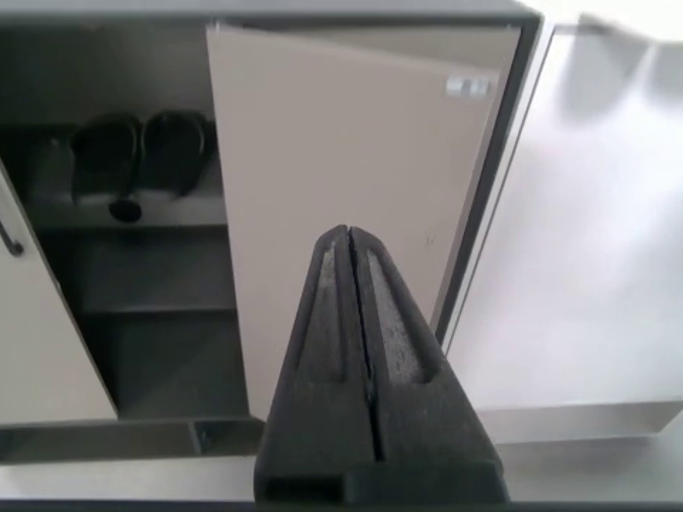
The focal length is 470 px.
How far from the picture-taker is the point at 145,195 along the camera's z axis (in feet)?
1.259

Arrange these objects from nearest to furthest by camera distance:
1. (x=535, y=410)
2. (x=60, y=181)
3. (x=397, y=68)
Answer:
(x=397, y=68)
(x=60, y=181)
(x=535, y=410)

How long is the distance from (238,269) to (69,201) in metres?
0.157

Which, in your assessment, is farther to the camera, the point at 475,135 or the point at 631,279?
the point at 631,279

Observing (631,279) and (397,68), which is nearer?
(397,68)

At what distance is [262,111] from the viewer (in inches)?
12.08

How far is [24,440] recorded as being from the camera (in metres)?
0.615

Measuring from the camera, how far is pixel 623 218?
43.1 centimetres

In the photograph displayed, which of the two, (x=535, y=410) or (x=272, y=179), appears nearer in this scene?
(x=272, y=179)

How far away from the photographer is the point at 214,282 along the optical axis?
550mm

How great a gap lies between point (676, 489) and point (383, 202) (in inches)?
28.17

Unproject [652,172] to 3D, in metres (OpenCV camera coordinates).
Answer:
(0.256, -0.069, 0.401)

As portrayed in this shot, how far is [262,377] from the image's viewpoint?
518 mm

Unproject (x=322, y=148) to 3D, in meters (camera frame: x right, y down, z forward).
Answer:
(-0.013, -0.070, 0.305)

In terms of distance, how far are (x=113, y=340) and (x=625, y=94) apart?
2.125ft

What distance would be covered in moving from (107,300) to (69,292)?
2.05 inches

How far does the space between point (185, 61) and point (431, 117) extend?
34.4cm

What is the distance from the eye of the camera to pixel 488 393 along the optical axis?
0.614 m

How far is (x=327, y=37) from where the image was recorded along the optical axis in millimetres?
300

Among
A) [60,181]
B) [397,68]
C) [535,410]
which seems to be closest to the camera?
[397,68]

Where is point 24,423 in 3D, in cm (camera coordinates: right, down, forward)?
(-39.2, 20.7, 54.7)

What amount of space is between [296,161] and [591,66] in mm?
212

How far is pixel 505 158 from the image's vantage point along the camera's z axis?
0.373 m
